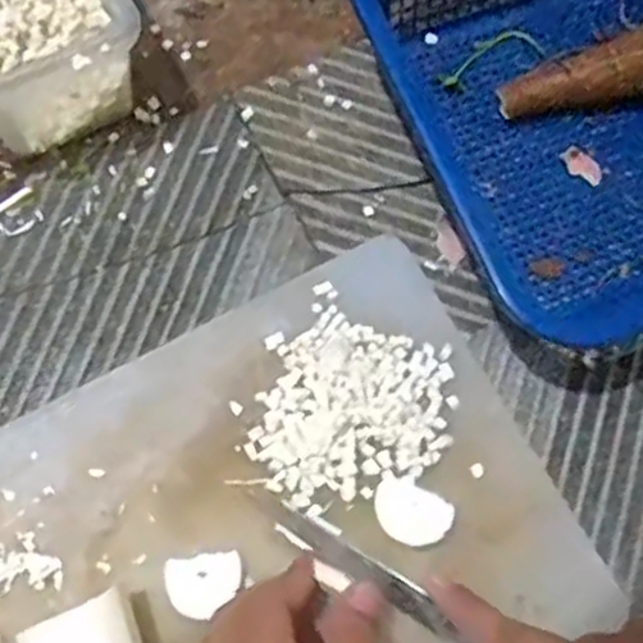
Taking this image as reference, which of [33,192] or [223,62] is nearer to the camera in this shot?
[33,192]

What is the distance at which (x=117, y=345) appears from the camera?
47.7 centimetres

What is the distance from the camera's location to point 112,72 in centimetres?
48.3

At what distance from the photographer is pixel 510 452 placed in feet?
1.528

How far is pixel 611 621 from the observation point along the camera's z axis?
17.41 inches

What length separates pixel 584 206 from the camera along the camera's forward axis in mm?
518

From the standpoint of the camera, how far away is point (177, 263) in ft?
1.621

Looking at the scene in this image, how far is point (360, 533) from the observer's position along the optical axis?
448 mm

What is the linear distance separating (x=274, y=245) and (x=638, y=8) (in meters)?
0.289

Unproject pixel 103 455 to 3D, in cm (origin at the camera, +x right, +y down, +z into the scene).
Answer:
(-11.8, 7.2, 45.3)

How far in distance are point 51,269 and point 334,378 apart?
0.576 feet

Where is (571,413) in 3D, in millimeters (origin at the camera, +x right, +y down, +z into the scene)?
(141, 52, 481)

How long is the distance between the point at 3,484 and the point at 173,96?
0.259 m

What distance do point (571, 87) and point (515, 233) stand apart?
95mm

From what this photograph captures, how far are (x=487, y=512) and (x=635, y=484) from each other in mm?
87

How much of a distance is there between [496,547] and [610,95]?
0.272m

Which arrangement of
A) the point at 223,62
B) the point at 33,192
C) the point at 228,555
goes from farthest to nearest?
the point at 223,62 → the point at 33,192 → the point at 228,555

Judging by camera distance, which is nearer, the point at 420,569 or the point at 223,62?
the point at 420,569

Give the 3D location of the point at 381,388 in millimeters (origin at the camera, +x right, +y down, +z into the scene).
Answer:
(33, 37, 467)

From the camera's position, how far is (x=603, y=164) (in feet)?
1.723

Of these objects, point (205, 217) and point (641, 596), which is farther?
point (205, 217)

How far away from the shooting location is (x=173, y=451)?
45.7 cm

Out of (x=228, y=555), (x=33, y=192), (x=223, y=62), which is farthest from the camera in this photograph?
(x=223, y=62)
